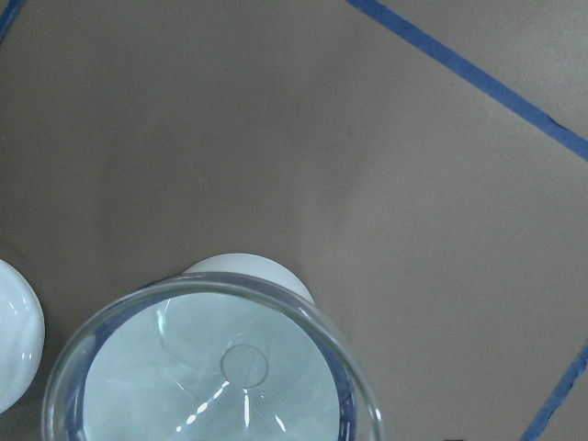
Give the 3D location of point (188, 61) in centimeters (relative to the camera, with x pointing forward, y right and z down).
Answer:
(24.0, -5.9, -9.1)

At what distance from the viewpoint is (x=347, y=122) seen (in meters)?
0.245

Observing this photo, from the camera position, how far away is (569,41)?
0.243 m

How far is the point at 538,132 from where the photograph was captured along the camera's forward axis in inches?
9.73

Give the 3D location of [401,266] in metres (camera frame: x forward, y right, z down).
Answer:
(0.252, 0.063, 0.026)

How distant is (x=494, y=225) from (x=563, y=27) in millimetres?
120

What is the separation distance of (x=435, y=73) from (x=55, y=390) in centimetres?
24.9

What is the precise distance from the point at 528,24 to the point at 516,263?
0.138 metres

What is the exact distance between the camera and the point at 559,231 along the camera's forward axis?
25.2 centimetres

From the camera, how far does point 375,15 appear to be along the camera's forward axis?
0.788ft

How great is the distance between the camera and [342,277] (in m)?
0.252

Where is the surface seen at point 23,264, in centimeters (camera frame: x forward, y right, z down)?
(24.8, -15.7, 2.4)

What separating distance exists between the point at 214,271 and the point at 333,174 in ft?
0.287

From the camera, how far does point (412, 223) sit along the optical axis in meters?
0.250

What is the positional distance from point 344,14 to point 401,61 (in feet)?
0.135

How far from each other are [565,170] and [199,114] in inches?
8.47

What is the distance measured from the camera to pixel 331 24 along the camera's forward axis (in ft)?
0.788

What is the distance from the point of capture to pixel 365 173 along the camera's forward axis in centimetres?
24.7
